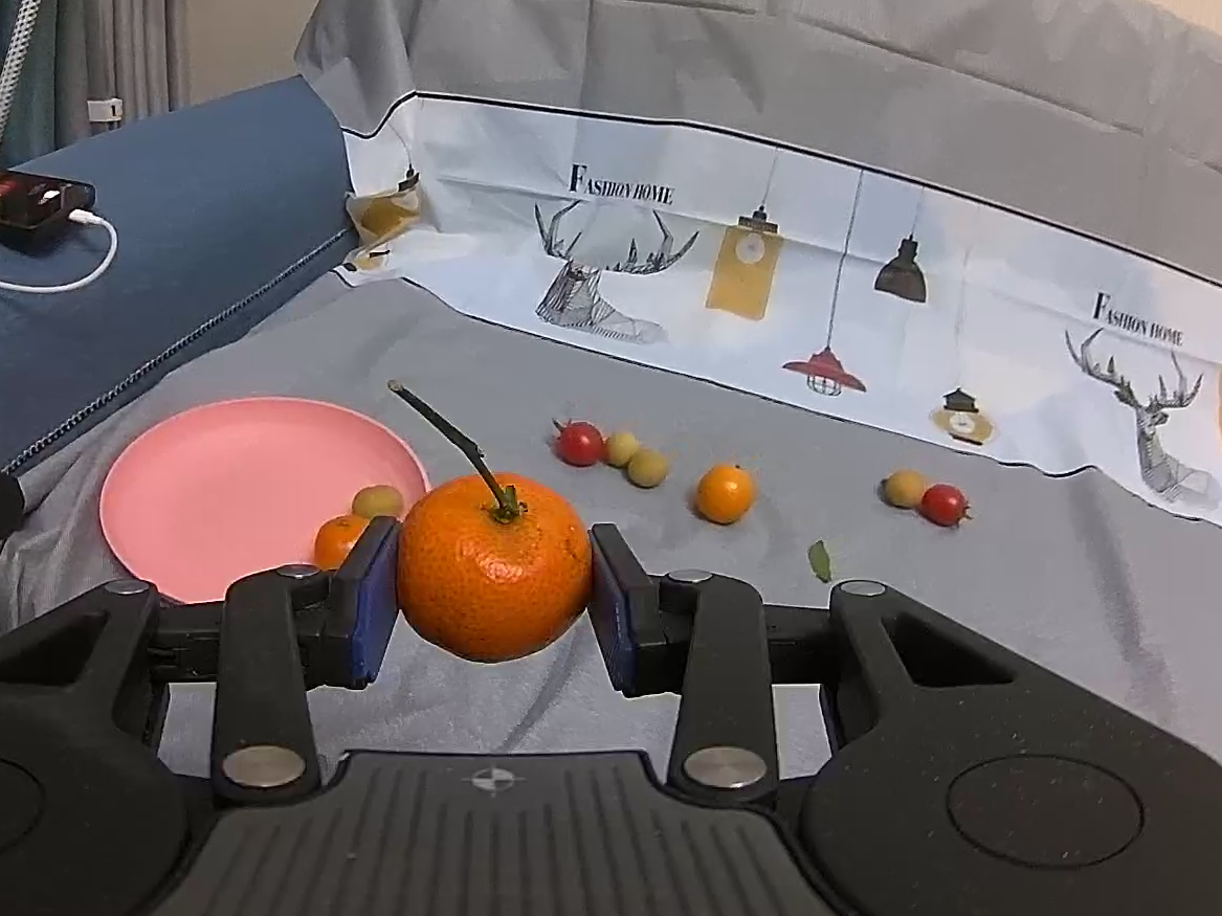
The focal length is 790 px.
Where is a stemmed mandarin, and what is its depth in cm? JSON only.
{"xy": [495, 564], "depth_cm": 12.2}
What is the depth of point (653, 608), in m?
0.10
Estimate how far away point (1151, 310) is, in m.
0.63
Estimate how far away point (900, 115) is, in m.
0.69
